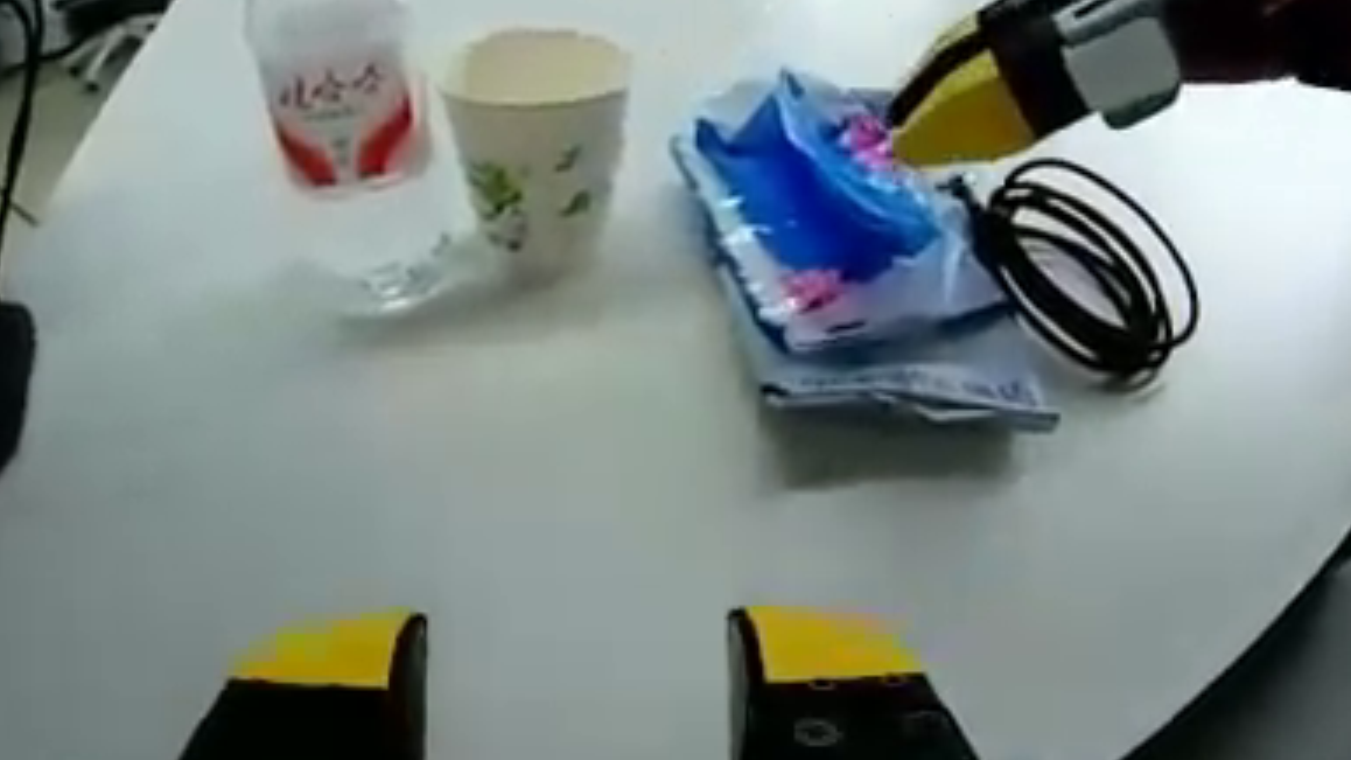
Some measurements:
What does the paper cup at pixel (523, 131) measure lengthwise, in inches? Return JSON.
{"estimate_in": 3.7}
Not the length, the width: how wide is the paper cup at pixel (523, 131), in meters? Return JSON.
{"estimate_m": 0.057}
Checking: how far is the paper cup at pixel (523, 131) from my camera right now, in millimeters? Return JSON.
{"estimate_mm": 242}
